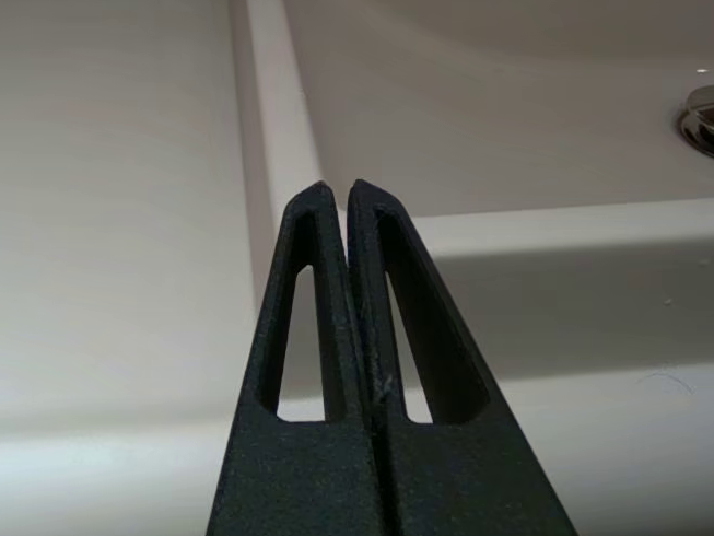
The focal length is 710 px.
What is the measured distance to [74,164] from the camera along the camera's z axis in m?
0.29

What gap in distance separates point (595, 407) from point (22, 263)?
0.20 m

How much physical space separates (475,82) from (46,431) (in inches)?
14.37

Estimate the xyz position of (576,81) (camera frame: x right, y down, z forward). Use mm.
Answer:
(148, -128, 497)

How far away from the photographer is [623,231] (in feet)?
0.63

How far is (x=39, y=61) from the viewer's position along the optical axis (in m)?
0.35

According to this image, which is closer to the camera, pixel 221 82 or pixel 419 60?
pixel 221 82

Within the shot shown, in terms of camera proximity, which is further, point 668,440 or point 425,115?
point 425,115

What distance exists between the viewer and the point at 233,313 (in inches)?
9.44

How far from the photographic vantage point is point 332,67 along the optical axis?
0.40 m

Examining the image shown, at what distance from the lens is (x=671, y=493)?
0.21 metres

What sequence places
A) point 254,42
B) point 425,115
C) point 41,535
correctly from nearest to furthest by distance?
point 41,535 < point 254,42 < point 425,115

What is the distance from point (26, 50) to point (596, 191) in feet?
1.04

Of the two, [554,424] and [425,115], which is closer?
[554,424]

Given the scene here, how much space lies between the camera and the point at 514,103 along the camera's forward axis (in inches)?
18.34

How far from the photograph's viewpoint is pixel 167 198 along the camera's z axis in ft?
0.92

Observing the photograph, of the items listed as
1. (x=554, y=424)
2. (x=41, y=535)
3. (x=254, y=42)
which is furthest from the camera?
(x=254, y=42)

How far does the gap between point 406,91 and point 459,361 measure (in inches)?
13.72

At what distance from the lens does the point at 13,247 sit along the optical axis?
252mm

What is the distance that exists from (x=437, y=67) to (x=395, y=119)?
0.314ft

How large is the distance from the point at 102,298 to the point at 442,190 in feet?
0.61

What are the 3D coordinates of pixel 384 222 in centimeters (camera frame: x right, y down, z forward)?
(0.4, -0.8, 12.7)

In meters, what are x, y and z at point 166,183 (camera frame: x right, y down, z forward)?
(-0.080, -0.035, 0.286)
